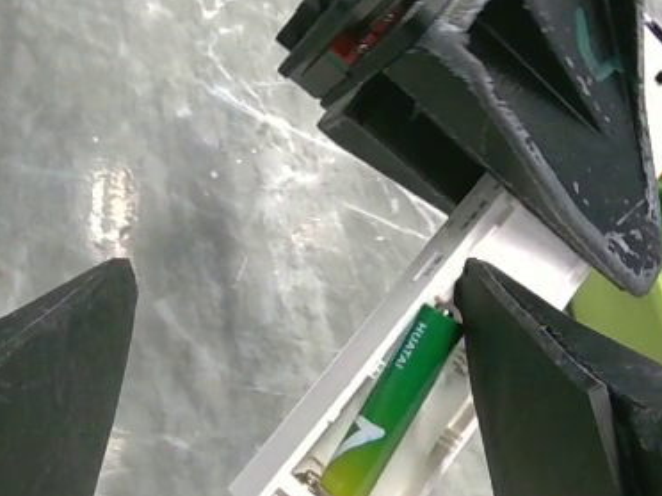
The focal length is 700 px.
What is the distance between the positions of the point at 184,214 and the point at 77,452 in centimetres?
19.7

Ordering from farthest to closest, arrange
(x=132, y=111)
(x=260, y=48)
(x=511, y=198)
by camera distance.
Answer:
(x=260, y=48) → (x=132, y=111) → (x=511, y=198)

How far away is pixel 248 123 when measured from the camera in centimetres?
34.2

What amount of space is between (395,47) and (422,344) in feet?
0.198

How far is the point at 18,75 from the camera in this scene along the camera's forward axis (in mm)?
294

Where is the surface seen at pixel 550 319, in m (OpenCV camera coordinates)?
(0.034, 0.011, 0.109)

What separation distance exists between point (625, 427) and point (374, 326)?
0.090 metres

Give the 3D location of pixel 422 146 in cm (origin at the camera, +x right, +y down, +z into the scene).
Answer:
(2.3, -2.6, 17.6)

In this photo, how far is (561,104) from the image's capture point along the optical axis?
151 millimetres

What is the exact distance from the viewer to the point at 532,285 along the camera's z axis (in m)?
0.159

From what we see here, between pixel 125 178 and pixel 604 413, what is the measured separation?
0.258m

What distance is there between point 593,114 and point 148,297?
195 millimetres

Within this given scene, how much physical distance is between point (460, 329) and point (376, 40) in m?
0.062

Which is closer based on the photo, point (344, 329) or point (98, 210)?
point (98, 210)

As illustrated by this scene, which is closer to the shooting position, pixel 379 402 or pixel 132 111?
pixel 379 402

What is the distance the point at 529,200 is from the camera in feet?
0.491

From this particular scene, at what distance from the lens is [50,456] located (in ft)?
0.352

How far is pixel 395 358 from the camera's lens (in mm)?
147

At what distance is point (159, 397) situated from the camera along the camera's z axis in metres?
0.275

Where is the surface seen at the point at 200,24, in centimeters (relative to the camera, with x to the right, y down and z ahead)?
(-6.7, -11.5, 35.0)

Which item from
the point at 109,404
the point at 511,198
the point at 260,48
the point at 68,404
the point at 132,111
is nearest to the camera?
the point at 68,404

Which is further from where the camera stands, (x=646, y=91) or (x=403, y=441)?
(x=646, y=91)

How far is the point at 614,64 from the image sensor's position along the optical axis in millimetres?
156
